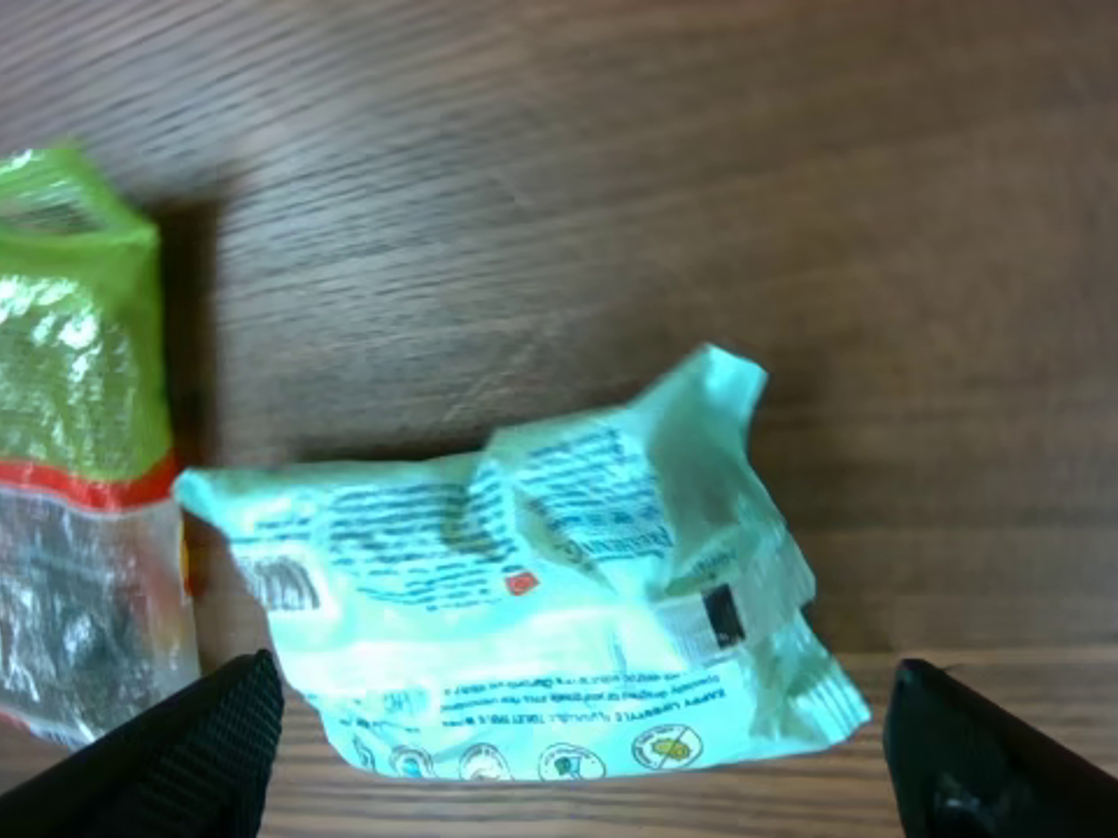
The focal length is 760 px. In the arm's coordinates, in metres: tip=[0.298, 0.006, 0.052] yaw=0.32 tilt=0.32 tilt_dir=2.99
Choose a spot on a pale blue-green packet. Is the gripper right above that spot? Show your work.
Pale blue-green packet: at (534, 594)
Going straight down, the gripper lands at: (641, 568)
Gap right in the image ≈ -0.019 m
Gap up in the image ≈ -0.009 m
Image right, in the arm's axes = (cos(yaw), sin(yaw)) = (cos(0.32), sin(0.32)) = (0.949, 0.315)
Image up, in the arm's axes = (-sin(yaw), cos(yaw)) = (-0.315, 0.949)
Move = gap right × image right + gap up × image up = -0.019 × (0.949, 0.315) + (-0.009) × (-0.315, 0.949) = (-0.015, -0.015) m
Target = tip + move = (0.298, 0.006) + (-0.015, -0.015) = (0.283, -0.009) m
Distance to move = √((-0.015)² + (-0.015)²) = 0.021 m
Lined up (within 0.02 m)? 0.021 ≥ 0.02, so no
